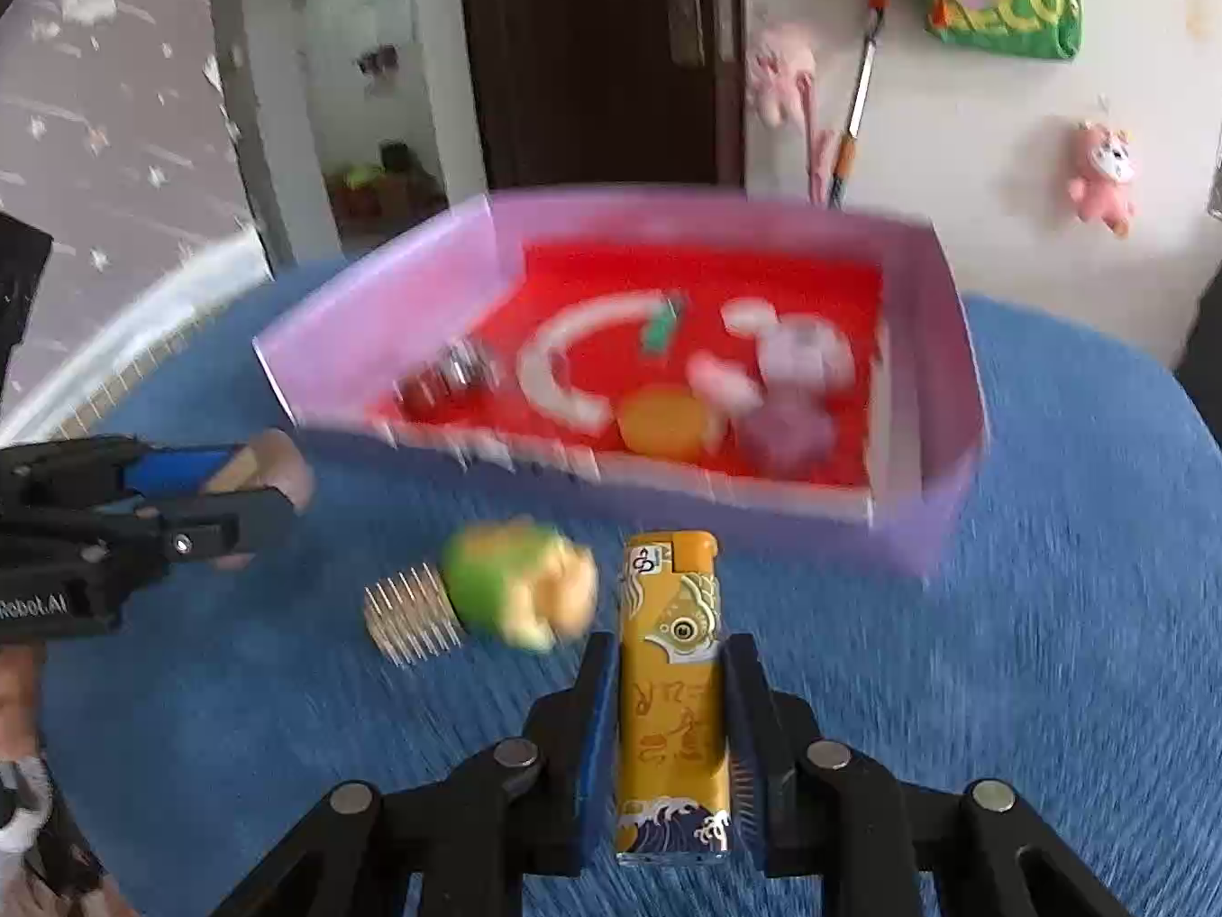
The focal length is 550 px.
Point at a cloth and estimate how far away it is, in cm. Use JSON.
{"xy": [1099, 647], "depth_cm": 15.7}
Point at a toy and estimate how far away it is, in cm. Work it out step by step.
Location: (519, 582)
Opposite edges: (499, 635), (539, 524)
Apparent size = √((539 − 499)² + (635 − 524)²) = 118 px
Real size ≈ 3.7 cm
Depth = focal length × real size ÷ apparent size = 550 × 3.7 ÷ 118 = 17.2 cm
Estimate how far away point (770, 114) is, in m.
0.910
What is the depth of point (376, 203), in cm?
327.6
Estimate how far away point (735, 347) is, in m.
0.298
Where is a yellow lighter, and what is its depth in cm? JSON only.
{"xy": [674, 814], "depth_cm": 9.8}
